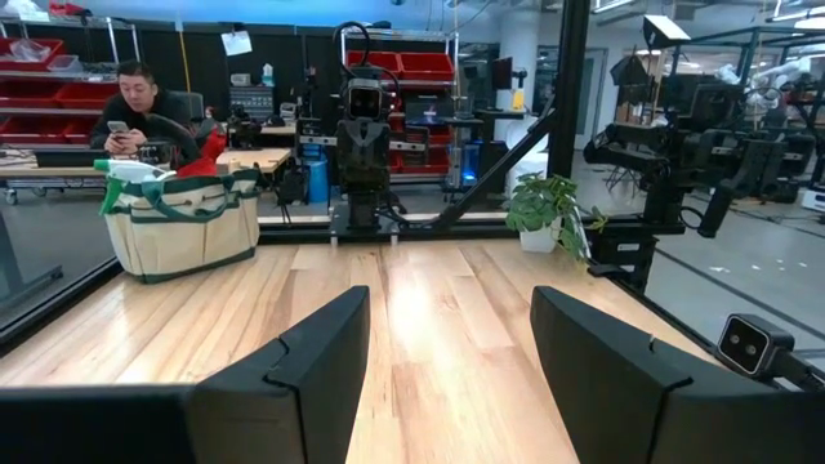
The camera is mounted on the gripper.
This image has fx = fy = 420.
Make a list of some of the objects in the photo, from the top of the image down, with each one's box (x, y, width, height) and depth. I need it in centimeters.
metal shelving rack: [340, 28, 119, 156]; 472.9 cm
red storage bin: [400, 53, 54, 28]; 458.4 cm
black computer monitor: [490, 57, 23, 33]; 396.7 cm
red storage bin: [57, 82, 62, 28]; 414.9 cm
black computer monitor: [691, 84, 53, 46]; 71.9 cm
red storage bin: [0, 117, 67, 29]; 410.2 cm
red storage bin: [63, 119, 34, 25]; 419.1 cm
red cloth: [177, 128, 50, 50]; 67.4 cm
green potted plant: [505, 173, 101, 86]; 66.1 cm

